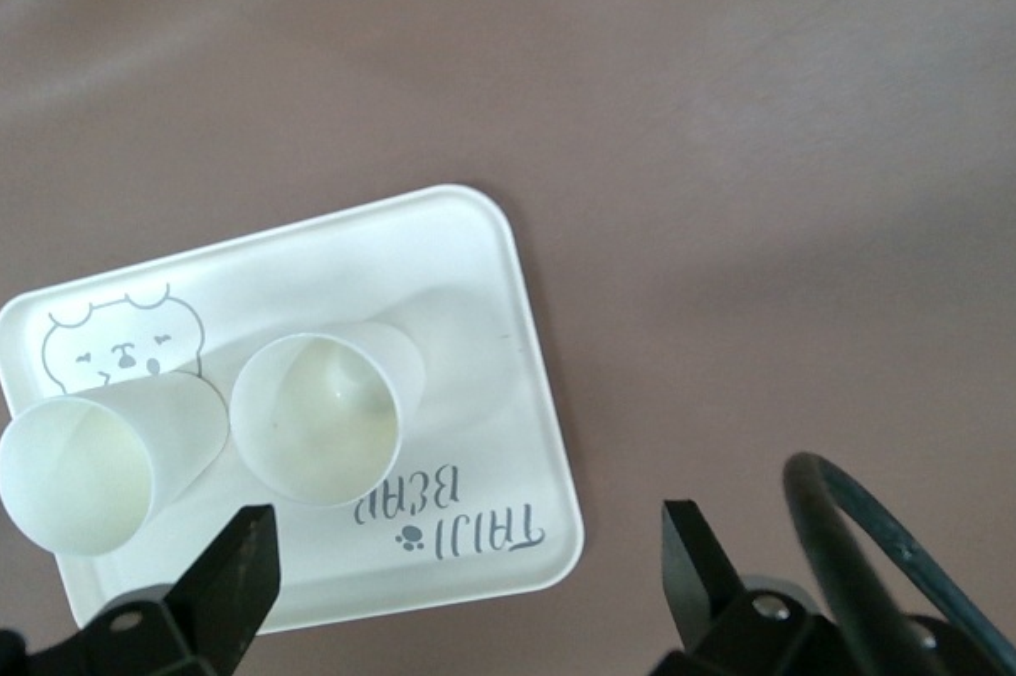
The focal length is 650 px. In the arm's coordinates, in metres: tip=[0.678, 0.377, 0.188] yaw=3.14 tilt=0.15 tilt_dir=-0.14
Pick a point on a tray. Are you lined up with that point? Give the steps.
Tray: pixel (471, 520)
Going straight down, the gripper lands at: (536, 358)
Offset right in the picture ≈ -0.038 m
Offset up in the picture ≈ -0.094 m
Picture right, in the arm's axes = (cos(yaw), sin(yaw)) = (cos(3.14), sin(3.14)) = (-1.000, 0.002)
Picture up, in the arm's axes = (-sin(yaw), cos(yaw)) = (-0.002, -1.000)
Move = offset right · picture right + offset up · picture up = -0.038 · (-1.000, 0.002) + (-0.094) · (-0.002, -1.000) = (0.038, 0.094) m
Goal = tip + move = (0.678, 0.377) + (0.038, 0.094) = (0.716, 0.471) m
Distance to move = √(0.038² + 0.094²) = 0.101 m
Lined up (within 0.02 m)? 0.101 ≥ 0.02, so no
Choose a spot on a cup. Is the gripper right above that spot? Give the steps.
Cup: pixel (91, 461)
Going straight down, the gripper lands at: (536, 358)
Offset right in the picture ≈ -0.226 m
Offset up in the picture ≈ -0.048 m
Picture right, in the arm's axes = (cos(yaw), sin(yaw)) = (cos(3.14), sin(3.14)) = (-1.000, 0.002)
Picture up, in the arm's axes = (-sin(yaw), cos(yaw)) = (-0.002, -1.000)
Move = offset right · picture right + offset up · picture up = -0.226 · (-1.000, 0.002) + (-0.048) · (-0.002, -1.000) = (0.226, 0.048) m
Goal = tip + move = (0.678, 0.377) + (0.226, 0.048) = (0.904, 0.425) m
Distance to move = √(0.226² + 0.048²) = 0.231 m
Lined up (within 0.02 m)? 0.231 ≥ 0.02, so no
